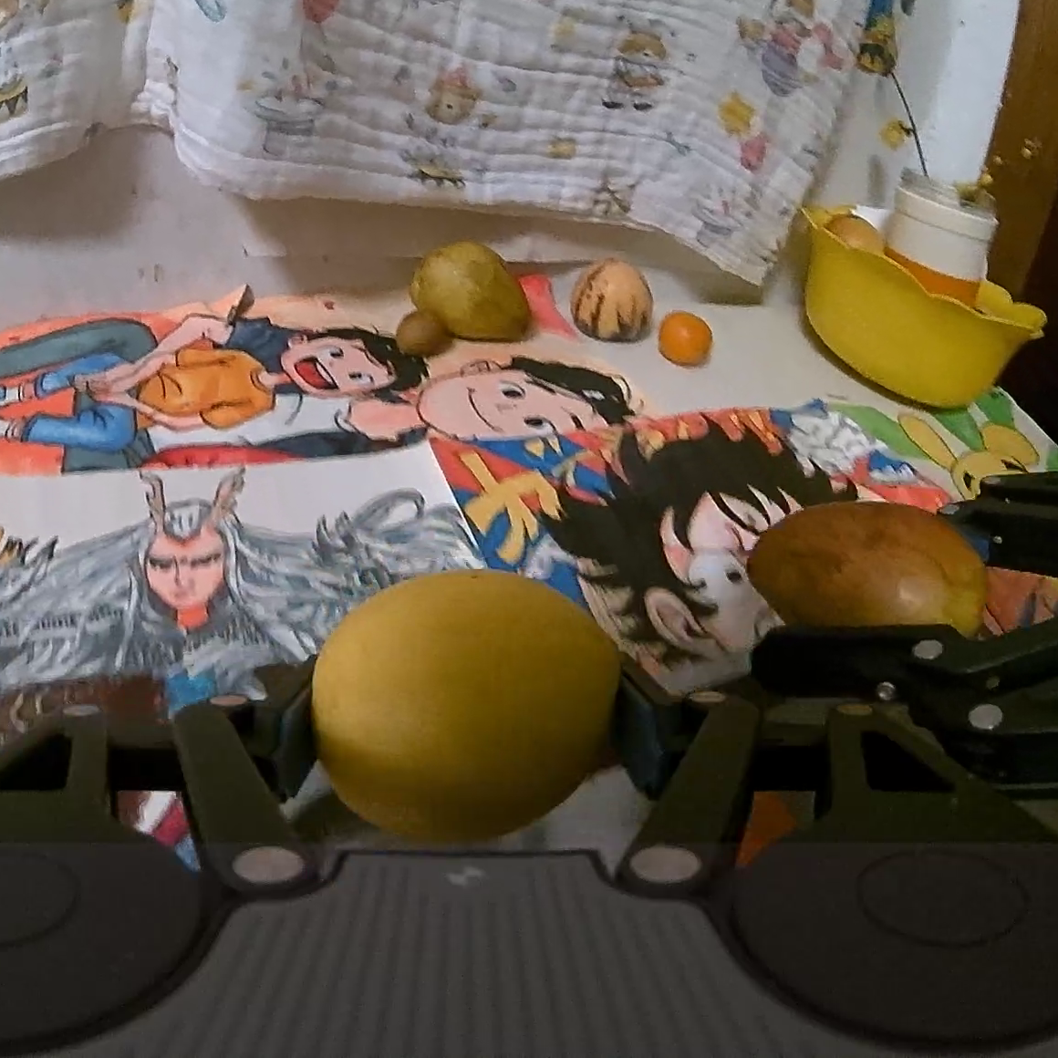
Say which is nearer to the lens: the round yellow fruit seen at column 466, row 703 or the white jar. round yellow fruit
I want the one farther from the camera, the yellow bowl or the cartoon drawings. yellow bowl
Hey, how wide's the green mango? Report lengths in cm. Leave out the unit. 6.7
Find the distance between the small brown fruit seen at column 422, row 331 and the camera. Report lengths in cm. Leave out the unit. 36.5
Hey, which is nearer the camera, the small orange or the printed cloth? printed cloth
